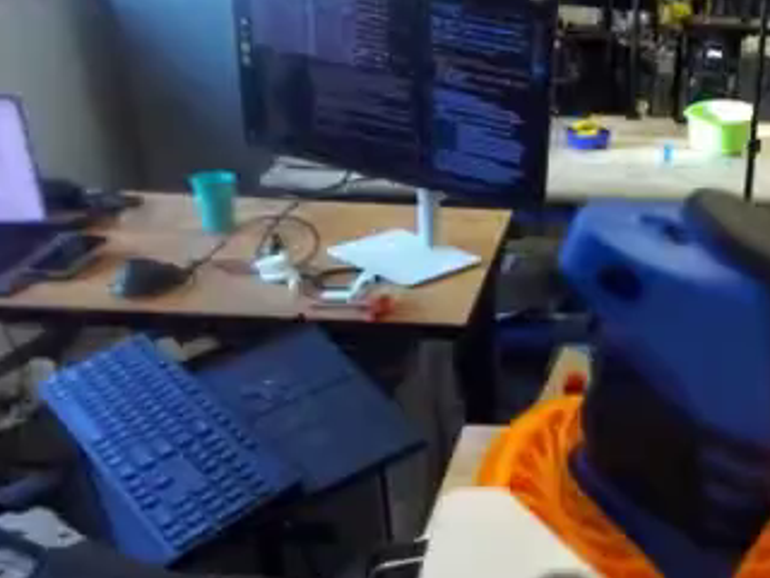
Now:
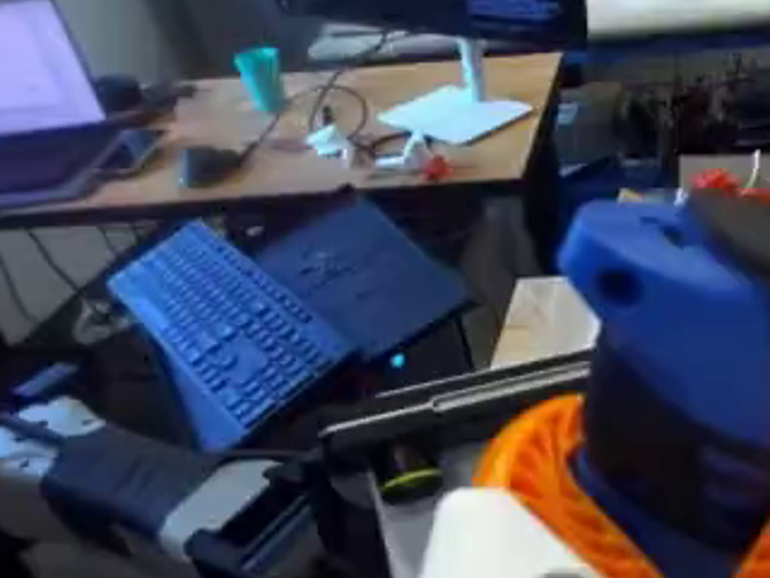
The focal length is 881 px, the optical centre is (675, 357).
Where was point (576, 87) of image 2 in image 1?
[518, 240]
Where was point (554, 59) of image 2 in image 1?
[505, 216]
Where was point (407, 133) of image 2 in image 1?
[357, 269]
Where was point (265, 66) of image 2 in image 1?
[220, 189]
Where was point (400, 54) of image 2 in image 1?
[358, 194]
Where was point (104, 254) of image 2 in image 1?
[2, 349]
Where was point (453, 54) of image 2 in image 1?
[410, 200]
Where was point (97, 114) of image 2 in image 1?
[37, 214]
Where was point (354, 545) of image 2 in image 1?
out of view
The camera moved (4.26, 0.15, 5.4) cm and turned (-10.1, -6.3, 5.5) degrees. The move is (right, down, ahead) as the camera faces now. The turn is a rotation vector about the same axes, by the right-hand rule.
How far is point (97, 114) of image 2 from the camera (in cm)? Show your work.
Same point in image 1: (37, 214)
Lens distortion: small
With the camera's turn undone = (37, 214) rotated by (10.1, 6.3, -5.5) degrees = (137, 121)
Shift in x = 137 - 97 = 40 px
Pixels from centre = 137 - 675 = -538 px
Depth = (focal length * move right - pixels from centre * move ahead) / shift = (881 * 4.26 - (-538) * 5.4) / 40 = (3753.06 - (-2905.2)) / 40 = 6658.26 / 40 = 166.5 cm
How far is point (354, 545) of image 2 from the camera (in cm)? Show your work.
Same point in image 1: out of view, so can't triangulate
Depth ≈ 32.6 cm
